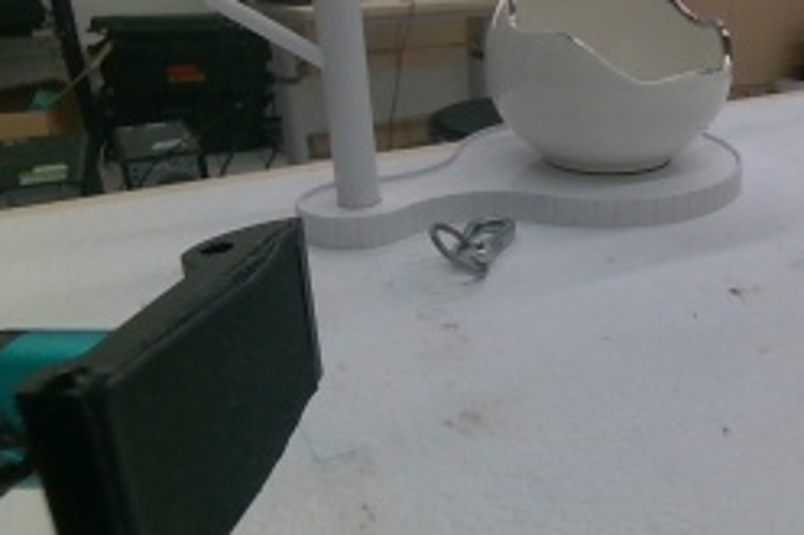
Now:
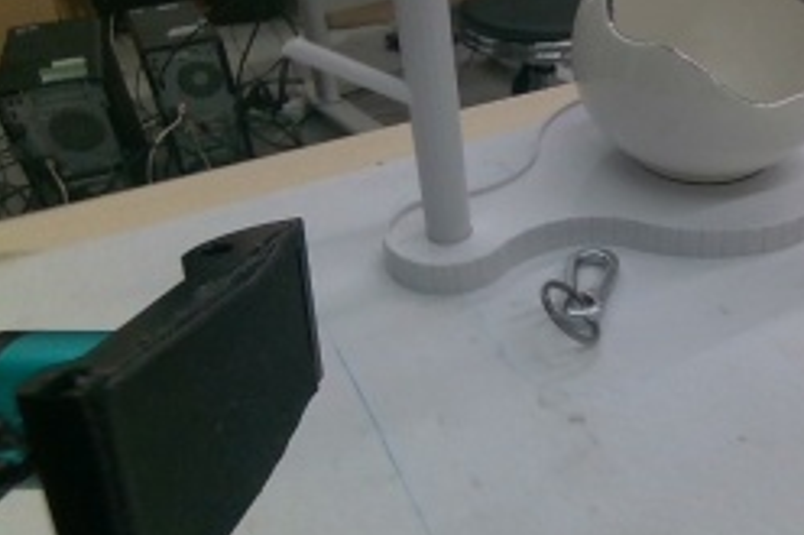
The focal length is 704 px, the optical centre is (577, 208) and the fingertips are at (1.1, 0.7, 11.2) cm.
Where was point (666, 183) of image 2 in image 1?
[571, 174]
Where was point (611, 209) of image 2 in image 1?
[514, 186]
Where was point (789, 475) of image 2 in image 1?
[645, 361]
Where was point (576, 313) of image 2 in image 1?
[466, 255]
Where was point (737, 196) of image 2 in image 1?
[636, 181]
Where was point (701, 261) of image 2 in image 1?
[596, 230]
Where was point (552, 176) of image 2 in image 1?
[466, 168]
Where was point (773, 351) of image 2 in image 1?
[650, 285]
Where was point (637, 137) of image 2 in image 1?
[544, 133]
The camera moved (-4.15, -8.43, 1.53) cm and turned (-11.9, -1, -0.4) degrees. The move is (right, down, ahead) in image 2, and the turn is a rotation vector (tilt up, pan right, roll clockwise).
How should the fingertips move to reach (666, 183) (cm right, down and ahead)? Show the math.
In image 1: (571, 174)
Lens distortion: small
Without the rotation = (571, 174) rotated by (11.9, 1, 0.4) degrees = (584, 24)
Disparity in y = 24 − 183 = -159 px
Pixels from centre = 24 − 208 = -184 px
Depth = (focal length × move down − pixels from centre × move ahead) ÷ disparity = (704 × (-8.43) − (-184) × 1.53) ÷ (-159) = (-5934.72 − (-281.52)) ÷ (-159) = -5653.2 ÷ (-159) = 35.6 cm
Right of the camera = (x − centre x) × depth ÷ focal length = (666 − 577) × 35.6 ÷ 704 = 4.5 cm
Down from the camera = (y − centre y) × depth ÷ focal length = (183 − 208) × 35.6 ÷ 704 = -1.3 cm
Offset = (right, down, depth) − fingertips = (4.5, -1.3, 35.6) − (1.1, 0.7, 11.2) = (3.4, -2.0, 24.4) cm
Would closing now pinch that exact spot? no
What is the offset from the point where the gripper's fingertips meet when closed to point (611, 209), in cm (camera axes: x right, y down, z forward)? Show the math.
In image 1: (514, 186)
Lens distortion: small
Without the rotation = (514, 186) rotated by (11.9, 1, 0.4) degrees = (525, 36)
Disparity in y = 36 − 209 = -173 px
Pixels from centre = 36 − 208 = -172 px
Depth = (focal length × move down − pixels from centre × move ahead) ÷ disparity = (704 × (-8.43) − (-172) × 1.53) ÷ (-173) = (-5934.72 − (-263.16)) ÷ (-173) = -5671.56 ÷ (-173) = 32.8 cm
Right of the camera = (x − centre x) × depth ÷ focal length = (611 − 577) × 32.8 ÷ 704 = 1.6 cm
Down from the camera = (y − centre y) × depth ÷ focal length = (209 − 208) × 32.8 ÷ 704 = 0.0 cm
Offset = (right, down, depth) − fingertips = (1.6, 0.0, 32.8) − (1.1, 0.7, 11.2) = (0.5, -0.7, 21.6) cm
Would closing now pinch that exact spot? no
